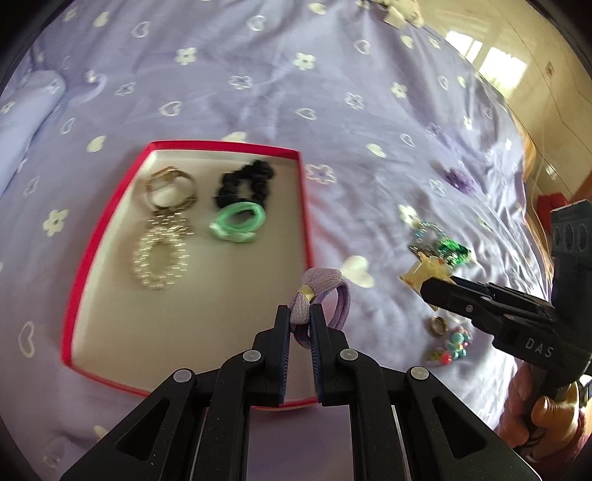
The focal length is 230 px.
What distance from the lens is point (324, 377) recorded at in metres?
0.07

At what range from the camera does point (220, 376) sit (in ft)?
0.22

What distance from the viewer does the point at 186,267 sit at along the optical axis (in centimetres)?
19.2

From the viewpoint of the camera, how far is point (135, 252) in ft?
0.58

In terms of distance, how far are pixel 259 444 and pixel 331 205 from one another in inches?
10.26

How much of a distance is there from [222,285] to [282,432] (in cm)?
13.1

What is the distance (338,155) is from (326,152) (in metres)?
0.02

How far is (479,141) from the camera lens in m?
0.47

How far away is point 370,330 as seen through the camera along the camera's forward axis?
7.59 inches

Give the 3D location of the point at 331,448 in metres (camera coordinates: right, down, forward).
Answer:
(0.021, 0.129, 0.111)

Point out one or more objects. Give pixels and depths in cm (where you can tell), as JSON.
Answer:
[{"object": "ring", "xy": [437, 326]}, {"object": "gold bangle", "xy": [168, 185]}, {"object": "green hair tie", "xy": [237, 222]}, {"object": "pearl bracelet", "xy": [159, 259]}, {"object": "black scrunchie", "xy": [246, 183], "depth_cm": 25.4}, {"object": "clip", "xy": [426, 272], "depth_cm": 15.5}]

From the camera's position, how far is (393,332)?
0.20 m

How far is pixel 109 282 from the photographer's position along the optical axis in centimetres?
16.1

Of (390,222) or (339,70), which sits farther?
(339,70)

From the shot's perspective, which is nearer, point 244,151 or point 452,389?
point 452,389

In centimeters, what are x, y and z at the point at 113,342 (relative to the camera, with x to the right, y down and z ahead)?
(-15.8, 7.5, 13.7)

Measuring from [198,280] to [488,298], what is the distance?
0.23m

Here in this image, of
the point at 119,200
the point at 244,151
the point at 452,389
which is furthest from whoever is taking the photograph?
the point at 244,151
